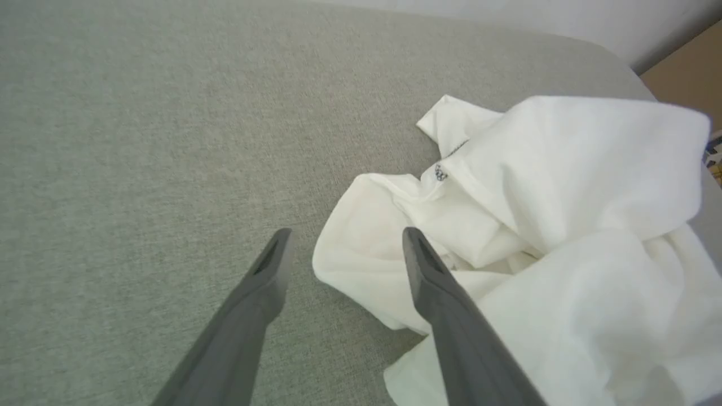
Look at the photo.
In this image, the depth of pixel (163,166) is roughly 15 cm.
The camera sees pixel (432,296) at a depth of 8 cm.
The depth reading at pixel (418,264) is 8 cm.
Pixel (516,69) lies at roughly 33 cm from the camera.
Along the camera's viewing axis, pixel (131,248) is 13 cm out.
